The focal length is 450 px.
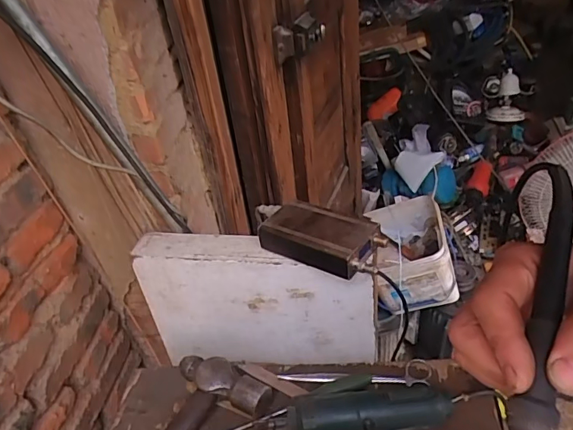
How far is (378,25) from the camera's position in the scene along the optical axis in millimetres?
2168

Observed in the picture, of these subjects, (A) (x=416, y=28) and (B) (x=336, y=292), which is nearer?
(B) (x=336, y=292)

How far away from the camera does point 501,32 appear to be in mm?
2137

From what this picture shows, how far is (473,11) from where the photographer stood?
6.848 feet

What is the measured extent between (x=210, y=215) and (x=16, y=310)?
1.296 ft

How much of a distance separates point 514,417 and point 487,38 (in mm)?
2321

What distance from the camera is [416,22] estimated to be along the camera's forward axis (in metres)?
2.113

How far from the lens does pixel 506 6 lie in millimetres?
2225

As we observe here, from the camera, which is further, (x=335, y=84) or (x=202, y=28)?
(x=335, y=84)

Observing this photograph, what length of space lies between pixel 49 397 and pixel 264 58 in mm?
671

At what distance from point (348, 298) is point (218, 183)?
1.378 feet

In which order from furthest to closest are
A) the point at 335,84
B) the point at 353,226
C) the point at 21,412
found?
the point at 335,84
the point at 21,412
the point at 353,226

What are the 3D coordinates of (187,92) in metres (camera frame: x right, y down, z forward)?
(-0.181, -0.225, 0.836)

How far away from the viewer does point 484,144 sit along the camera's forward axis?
192.4cm

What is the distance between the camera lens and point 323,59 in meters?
1.046

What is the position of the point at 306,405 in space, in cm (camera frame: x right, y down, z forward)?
(2.3, 21.8, 51.9)

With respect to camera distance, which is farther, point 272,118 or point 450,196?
point 450,196

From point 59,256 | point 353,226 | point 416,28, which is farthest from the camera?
point 416,28

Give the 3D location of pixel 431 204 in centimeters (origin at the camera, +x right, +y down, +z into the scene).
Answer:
(37.2, -2.7, 115.7)

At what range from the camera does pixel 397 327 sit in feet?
3.889

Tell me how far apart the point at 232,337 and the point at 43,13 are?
20.74 inches

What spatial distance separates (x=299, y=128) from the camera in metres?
1.025

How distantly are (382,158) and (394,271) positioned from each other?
0.918 metres
